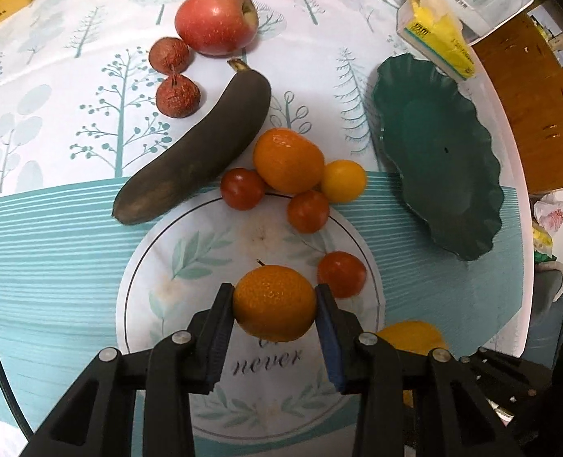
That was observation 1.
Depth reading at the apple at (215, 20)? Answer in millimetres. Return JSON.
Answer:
{"estimate_mm": 124}
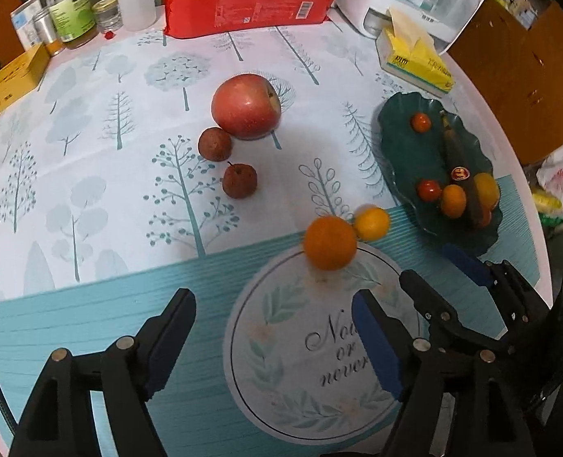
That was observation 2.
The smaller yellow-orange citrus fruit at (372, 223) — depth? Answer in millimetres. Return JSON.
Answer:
{"estimate_mm": 214}
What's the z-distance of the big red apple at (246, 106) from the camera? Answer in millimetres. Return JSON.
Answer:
{"estimate_mm": 193}
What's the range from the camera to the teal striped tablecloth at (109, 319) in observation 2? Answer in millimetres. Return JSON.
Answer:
{"estimate_mm": 171}
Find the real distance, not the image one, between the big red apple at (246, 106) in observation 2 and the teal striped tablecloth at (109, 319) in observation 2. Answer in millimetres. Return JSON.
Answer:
{"estimate_mm": 220}
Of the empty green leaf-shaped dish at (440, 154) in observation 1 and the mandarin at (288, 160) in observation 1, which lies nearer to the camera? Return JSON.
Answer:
{"estimate": "mandarin"}
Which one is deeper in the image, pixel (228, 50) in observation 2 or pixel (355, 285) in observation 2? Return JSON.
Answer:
{"estimate": "pixel (228, 50) in observation 2"}
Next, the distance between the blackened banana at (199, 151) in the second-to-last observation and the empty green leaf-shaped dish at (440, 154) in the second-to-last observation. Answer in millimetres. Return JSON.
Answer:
{"estimate_mm": 244}
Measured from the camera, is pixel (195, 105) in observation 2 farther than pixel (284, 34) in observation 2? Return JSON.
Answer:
{"estimate": false}
